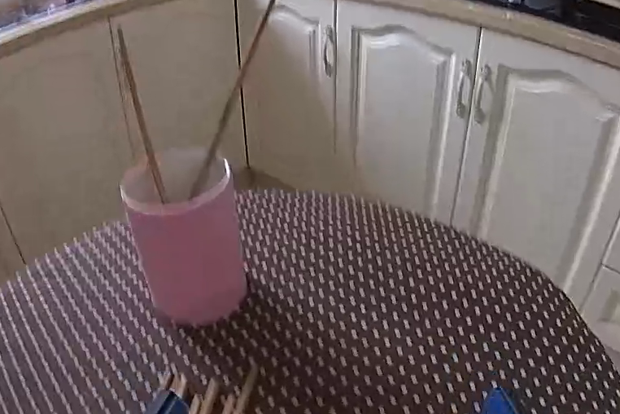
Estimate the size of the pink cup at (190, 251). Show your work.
Actual span ≈ 13.3 cm
Edge pixels: (168, 149), (206, 324)
Apparent span = √((206 - 168)² + (324 - 149)²) = 179 px
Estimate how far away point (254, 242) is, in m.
0.447
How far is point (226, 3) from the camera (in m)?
1.325
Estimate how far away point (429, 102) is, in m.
1.133
